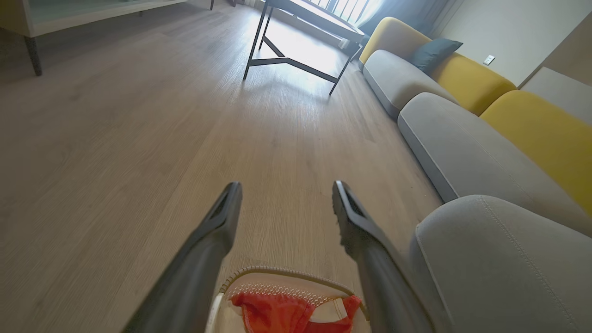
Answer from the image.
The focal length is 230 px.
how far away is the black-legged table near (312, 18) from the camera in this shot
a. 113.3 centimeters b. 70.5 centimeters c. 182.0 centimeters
a. 113.3 centimeters
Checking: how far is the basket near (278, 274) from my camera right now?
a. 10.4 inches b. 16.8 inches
b. 16.8 inches
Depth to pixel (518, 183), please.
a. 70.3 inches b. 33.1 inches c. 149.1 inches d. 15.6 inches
b. 33.1 inches
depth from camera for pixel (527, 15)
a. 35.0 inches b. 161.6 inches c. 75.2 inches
c. 75.2 inches
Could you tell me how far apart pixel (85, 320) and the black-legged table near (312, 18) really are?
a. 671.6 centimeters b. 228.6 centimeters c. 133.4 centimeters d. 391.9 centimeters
c. 133.4 centimeters
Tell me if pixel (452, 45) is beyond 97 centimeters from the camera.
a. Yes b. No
a. Yes
